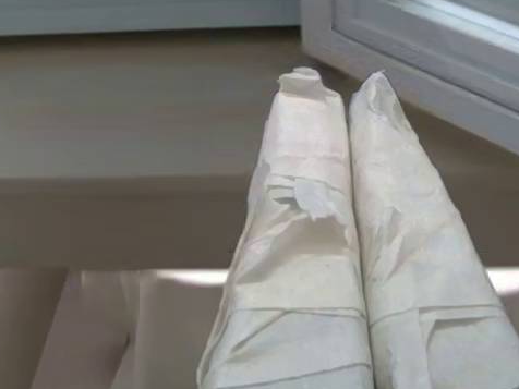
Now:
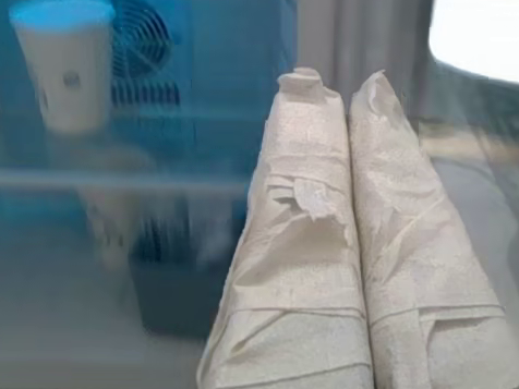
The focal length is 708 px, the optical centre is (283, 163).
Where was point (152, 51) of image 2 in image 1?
out of view
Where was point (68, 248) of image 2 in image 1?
out of view
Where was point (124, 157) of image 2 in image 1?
out of view
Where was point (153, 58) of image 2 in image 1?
out of view
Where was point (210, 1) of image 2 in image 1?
out of view
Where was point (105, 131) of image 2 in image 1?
out of view
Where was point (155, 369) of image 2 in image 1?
out of view
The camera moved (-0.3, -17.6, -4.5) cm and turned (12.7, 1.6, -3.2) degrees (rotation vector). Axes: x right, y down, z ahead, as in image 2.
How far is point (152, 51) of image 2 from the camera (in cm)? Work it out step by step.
In image 1: out of view, so can't triangulate
Estimated depth ≈ 64.0 cm
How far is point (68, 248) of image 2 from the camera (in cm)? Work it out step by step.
In image 1: out of view, so can't triangulate
Estimated depth ≈ 66.3 cm
